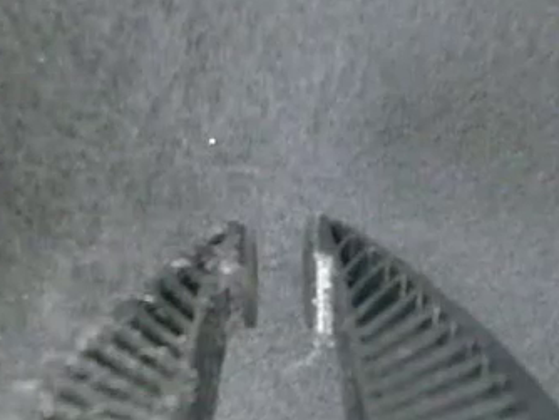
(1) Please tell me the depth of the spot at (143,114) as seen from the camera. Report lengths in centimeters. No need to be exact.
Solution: 15 centimeters
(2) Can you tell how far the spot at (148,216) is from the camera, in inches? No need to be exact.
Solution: 6 inches
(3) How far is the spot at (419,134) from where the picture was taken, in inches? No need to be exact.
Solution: 6 inches
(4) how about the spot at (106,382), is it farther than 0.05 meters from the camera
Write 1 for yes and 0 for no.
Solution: 1
